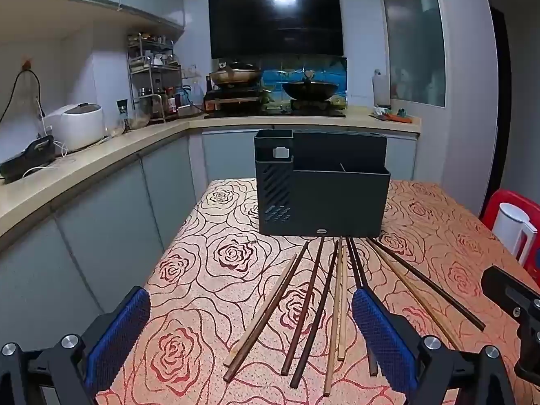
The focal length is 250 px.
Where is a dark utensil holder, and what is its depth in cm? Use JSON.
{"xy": [318, 182], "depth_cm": 36.2}
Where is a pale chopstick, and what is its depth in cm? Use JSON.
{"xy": [339, 276], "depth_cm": 31.6}
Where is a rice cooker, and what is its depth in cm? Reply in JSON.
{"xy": [76, 127], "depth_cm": 81.7}
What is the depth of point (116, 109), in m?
1.134
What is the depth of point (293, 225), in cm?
40.9
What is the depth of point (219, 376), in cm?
20.6
